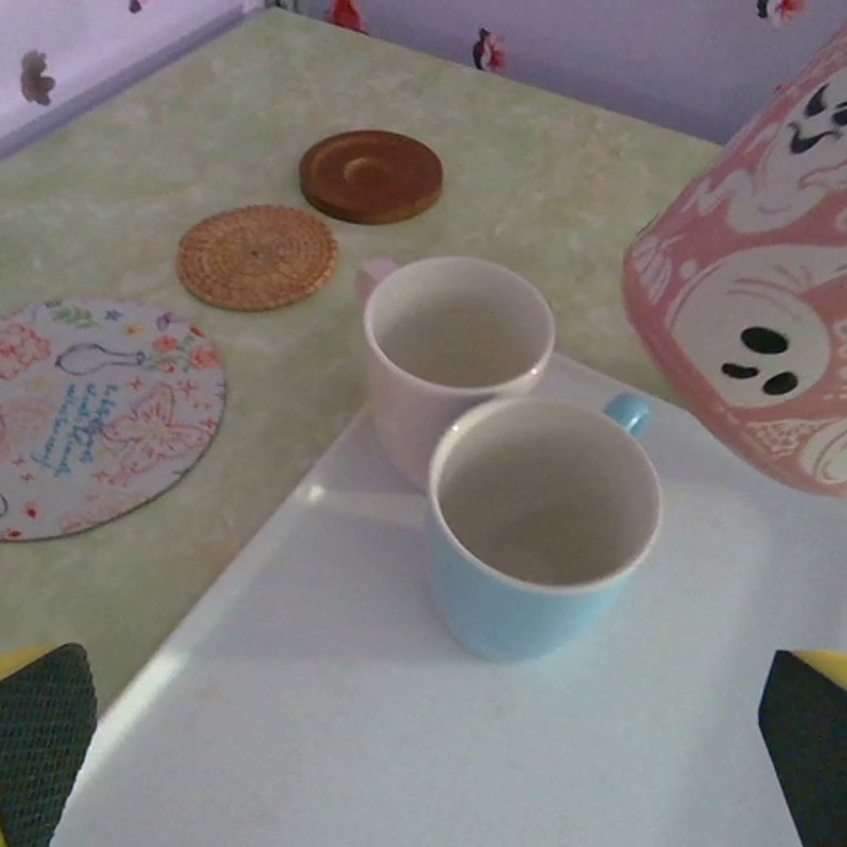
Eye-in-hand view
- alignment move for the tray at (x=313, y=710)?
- Needs 4.8 cm to the left and 17.8 cm down to point at the tray.
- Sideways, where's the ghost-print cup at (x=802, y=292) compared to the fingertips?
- It comes to 7.3 cm to the right.
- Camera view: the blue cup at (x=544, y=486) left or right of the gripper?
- The answer is right.
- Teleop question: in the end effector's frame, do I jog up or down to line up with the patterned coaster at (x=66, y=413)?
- In the tool frame, the vertical direction toward the patterned coaster at (x=66, y=413) is down.
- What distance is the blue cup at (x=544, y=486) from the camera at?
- It's about 30.0 cm away.
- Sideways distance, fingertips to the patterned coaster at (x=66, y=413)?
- 20.2 cm to the left.
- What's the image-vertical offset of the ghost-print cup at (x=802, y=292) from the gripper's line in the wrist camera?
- Offset is 2.9 cm up.
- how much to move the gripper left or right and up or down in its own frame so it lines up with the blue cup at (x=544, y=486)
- To center the blue cup at (x=544, y=486) on the tool axis, the gripper moves 5.1 cm to the right and 9.8 cm down.
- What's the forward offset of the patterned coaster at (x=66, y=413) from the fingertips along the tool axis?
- 26.6 cm forward.
